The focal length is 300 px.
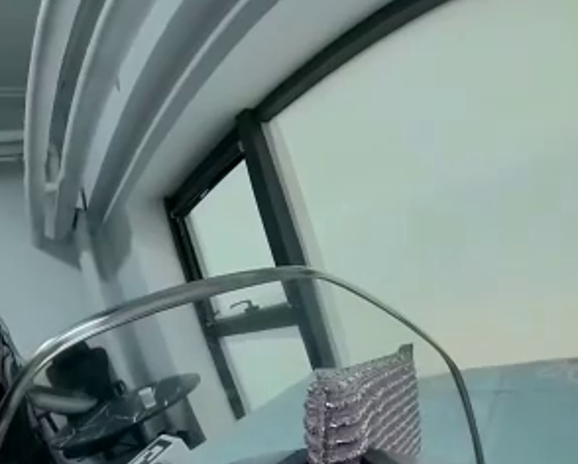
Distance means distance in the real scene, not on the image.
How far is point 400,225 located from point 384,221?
6.3cm

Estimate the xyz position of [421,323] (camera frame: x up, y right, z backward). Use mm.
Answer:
(-311, 468, -940)

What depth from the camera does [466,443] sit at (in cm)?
29.4

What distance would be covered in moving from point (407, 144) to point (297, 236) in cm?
59.0

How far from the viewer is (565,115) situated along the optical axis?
0.60m

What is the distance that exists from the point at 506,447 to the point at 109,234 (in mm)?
2684

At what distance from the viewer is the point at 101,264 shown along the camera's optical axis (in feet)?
7.40

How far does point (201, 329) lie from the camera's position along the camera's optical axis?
1.91 m

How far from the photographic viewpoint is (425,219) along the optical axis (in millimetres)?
917

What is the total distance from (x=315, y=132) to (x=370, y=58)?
35.3cm

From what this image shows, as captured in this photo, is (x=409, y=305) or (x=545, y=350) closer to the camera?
(x=545, y=350)

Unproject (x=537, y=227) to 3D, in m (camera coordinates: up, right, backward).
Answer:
(0.049, 0.683, -0.667)

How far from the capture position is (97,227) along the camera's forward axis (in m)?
2.33

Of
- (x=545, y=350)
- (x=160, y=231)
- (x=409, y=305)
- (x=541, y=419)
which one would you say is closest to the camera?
(x=541, y=419)

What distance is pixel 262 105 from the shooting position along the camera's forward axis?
1332mm

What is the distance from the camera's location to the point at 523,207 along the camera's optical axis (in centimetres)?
69.5

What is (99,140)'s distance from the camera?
1.53 metres

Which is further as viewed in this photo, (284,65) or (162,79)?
(162,79)

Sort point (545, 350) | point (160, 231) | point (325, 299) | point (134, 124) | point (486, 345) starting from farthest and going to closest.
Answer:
point (160, 231) → point (134, 124) → point (325, 299) → point (486, 345) → point (545, 350)

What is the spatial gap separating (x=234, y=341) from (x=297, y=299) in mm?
750

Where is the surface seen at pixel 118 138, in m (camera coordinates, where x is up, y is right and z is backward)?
(0.545, -0.942, -1.603)

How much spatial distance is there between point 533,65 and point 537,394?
0.85 metres

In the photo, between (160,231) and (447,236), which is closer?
(447,236)
